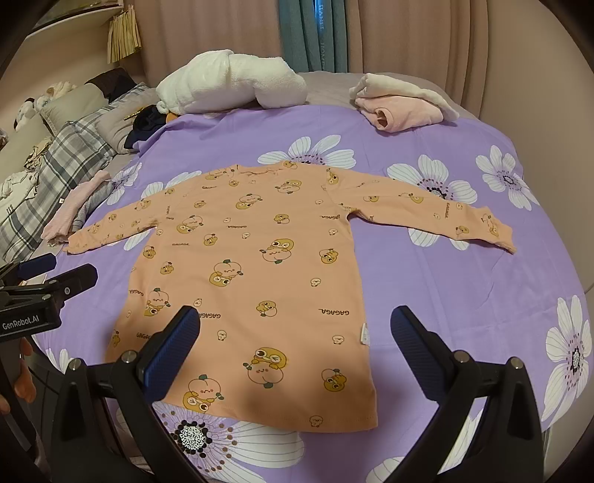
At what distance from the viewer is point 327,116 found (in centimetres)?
55.2

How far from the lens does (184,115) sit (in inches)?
22.83

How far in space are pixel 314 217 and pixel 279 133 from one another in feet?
1.08

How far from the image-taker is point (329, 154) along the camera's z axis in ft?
1.61

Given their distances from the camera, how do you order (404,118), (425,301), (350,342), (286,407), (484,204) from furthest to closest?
(404,118)
(484,204)
(425,301)
(350,342)
(286,407)

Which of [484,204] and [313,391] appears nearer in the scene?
[313,391]

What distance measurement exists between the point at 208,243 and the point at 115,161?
80.7 cm

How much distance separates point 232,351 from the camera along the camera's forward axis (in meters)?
0.23

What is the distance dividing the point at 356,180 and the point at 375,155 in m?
0.11

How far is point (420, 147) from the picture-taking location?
0.46m

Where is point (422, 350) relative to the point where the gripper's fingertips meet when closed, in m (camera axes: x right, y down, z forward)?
(0.048, 0.006, -0.056)

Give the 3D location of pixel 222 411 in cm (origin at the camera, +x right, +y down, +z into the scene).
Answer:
(-7.8, 17.5, 18.0)

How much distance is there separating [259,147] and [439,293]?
0.52 meters

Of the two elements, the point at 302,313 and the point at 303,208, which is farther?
the point at 303,208

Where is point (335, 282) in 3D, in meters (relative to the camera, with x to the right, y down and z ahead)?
(0.046, 0.049, 0.278)

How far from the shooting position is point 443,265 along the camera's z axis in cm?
28.2

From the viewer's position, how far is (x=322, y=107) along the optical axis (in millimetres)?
565

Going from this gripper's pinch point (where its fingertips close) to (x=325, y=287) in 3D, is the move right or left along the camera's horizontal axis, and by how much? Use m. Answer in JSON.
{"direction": "right", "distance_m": 0.032}

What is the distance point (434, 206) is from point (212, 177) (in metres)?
0.46

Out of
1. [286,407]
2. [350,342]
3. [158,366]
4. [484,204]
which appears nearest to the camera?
[158,366]

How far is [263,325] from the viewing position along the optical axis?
9.64 inches

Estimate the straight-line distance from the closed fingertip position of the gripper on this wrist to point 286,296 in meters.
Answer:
0.14

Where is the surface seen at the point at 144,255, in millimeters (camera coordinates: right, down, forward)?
(-261, 20, 326)

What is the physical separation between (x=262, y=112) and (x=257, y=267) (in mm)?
487

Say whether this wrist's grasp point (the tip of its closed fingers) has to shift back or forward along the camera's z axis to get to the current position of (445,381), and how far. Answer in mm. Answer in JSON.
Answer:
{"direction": "back", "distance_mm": 74}

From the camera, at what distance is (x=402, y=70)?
92.2cm

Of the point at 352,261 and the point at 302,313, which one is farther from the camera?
the point at 352,261
